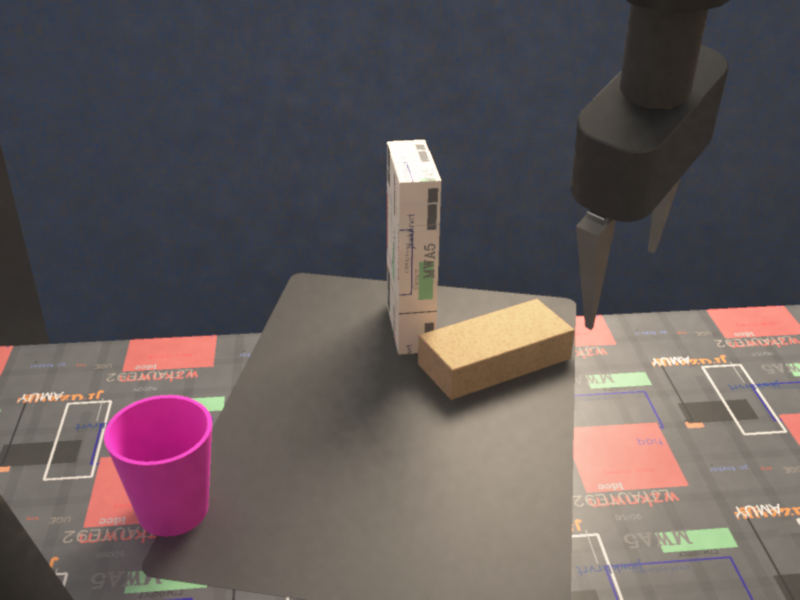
the cup at (x=168, y=482) → the box at (x=494, y=348) length ... 31.6 cm.
greater camera distance (point (x=275, y=519), point (x=269, y=201)) ... Point (x=269, y=201).
3D dist point (x=301, y=283) to point (x=269, y=201) ... 26.3 cm.
distance camera to the box at (x=494, y=348) ... 81.8 cm.
distance from camera to the cup at (x=168, y=482) ... 63.7 cm.
estimated depth of point (x=301, y=283) ... 97.2 cm.
point (x=608, y=341) → point (x=1, y=573) length ... 78.8 cm.
farther from lens, point (x=190, y=478) or point (x=380, y=151) ... Point (x=380, y=151).
